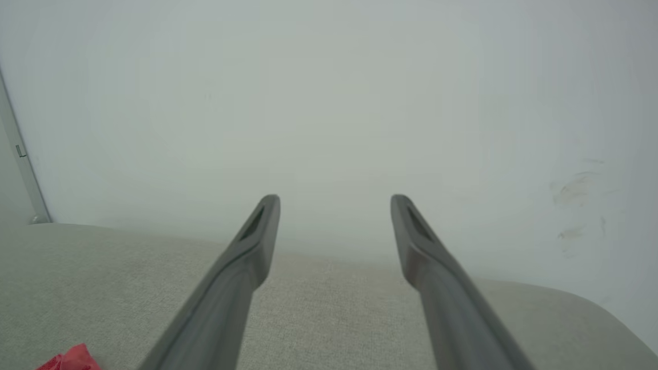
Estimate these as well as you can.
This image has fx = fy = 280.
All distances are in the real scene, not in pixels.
Question: Measure the straight-line distance from the point at (368, 70) to the point at (228, 131).
Answer: 33.0 cm

Question: Is the camera closer to the point at (228, 131) than to the point at (87, 141)? Write 1 for yes and 0 for no.
Answer: 1

Question: Estimate depth: the point at (453, 12).
Answer: 46.2 cm

Question: From where the camera is, is the point at (338, 227) the more distant one compared to the point at (580, 341)? Write 1 for yes and 0 for no.
Answer: 1

